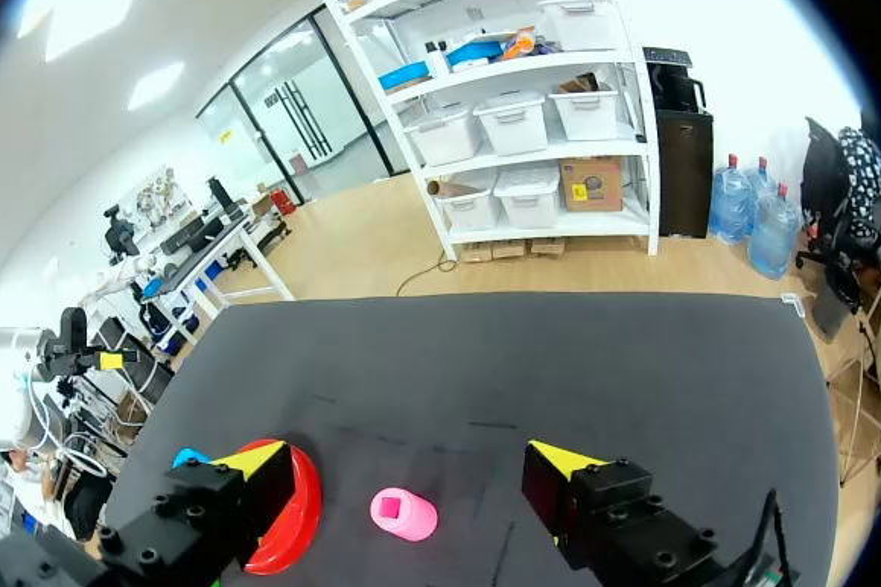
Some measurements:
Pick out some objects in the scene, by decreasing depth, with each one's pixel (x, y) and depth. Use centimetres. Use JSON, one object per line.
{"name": "cardboard box", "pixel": [475, 253], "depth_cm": 160.2}
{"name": "cardboard box", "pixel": [512, 248], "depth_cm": 152.0}
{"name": "white plastic storage bin", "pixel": [478, 210], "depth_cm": 145.8}
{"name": "cardboard box", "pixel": [545, 245], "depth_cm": 143.5}
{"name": "white plastic storage bin", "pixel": [528, 195], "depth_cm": 128.3}
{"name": "cardboard box", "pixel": [595, 183], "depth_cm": 121.4}
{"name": "white metal shelf", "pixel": [632, 219], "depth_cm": 120.2}
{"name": "white plastic storage bin", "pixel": [448, 133], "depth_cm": 116.2}
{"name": "blue plastic object", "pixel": [417, 70], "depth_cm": 105.5}
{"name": "white plastic storage bin", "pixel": [512, 120], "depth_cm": 100.7}
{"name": "white plastic storage bin", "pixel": [585, 114], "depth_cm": 91.6}
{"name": "white metal shelf", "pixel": [626, 143], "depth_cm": 91.5}
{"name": "pink cylinder", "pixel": [400, 513], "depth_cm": 21.3}

